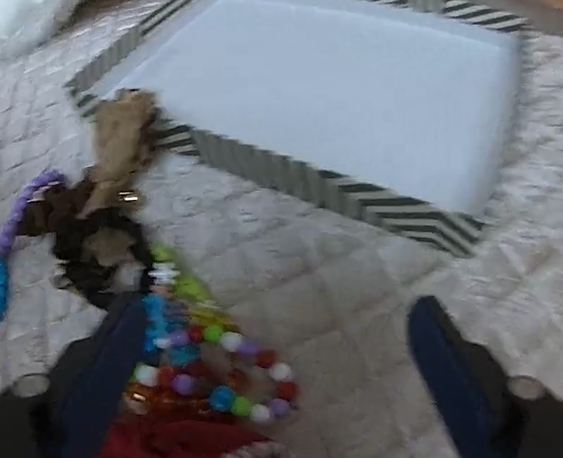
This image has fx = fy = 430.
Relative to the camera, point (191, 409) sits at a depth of 17.5 cm.
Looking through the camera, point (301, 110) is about 30.1 cm away.
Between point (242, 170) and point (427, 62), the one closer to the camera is point (242, 170).
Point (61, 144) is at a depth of 32.8 cm.
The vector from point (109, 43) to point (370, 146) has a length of 33.7 cm.
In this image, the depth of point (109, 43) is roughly 42.7 cm.
